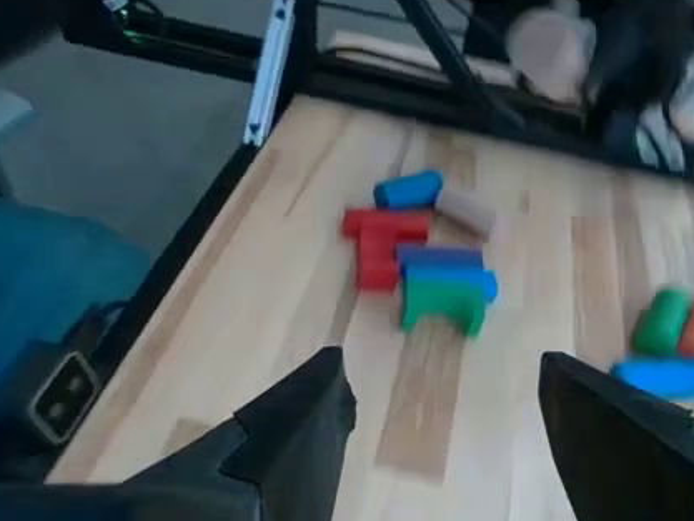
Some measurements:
**So how far away from us is the spot at (212, 390) in this picture? Round it.**
Close to 0.37 metres.

**In this picture, how far from the camera is the spot at (571, 153)? Round it.**
The camera is 0.59 metres from the spot at (571, 153).

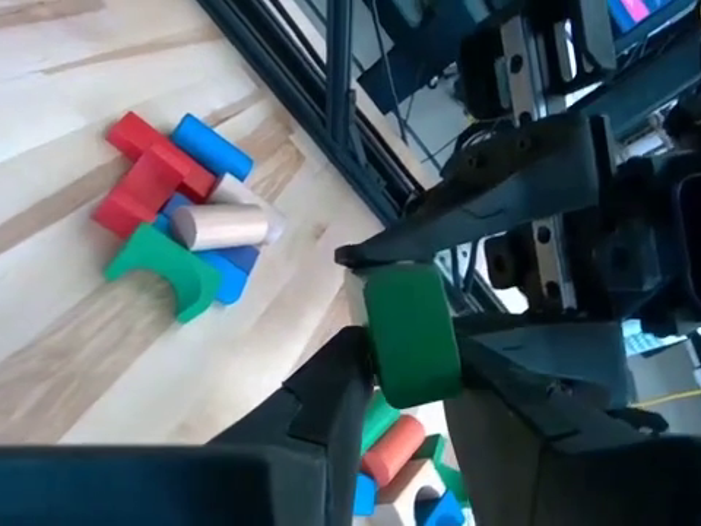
**So how far away from us is the spot at (177, 84) in this picture? Round it.**
Close to 0.40 metres.

**In this picture, how far from the camera is the spot at (263, 282)? Round it.**
The camera is 0.38 metres from the spot at (263, 282).

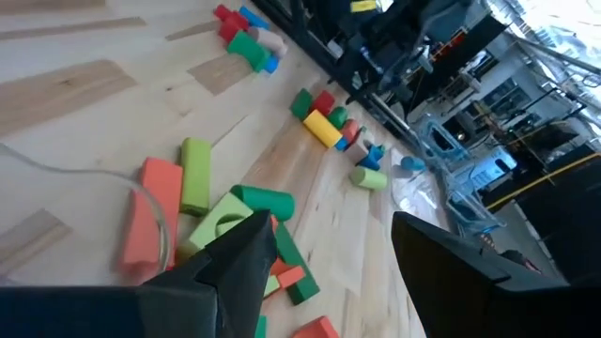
**So how far away from us is the spot at (273, 176) in this picture? Round it.**
Close to 0.35 metres.

**In this picture, how far from the camera is the spot at (495, 55)? Round it.**
The camera is 4.54 metres from the spot at (495, 55).

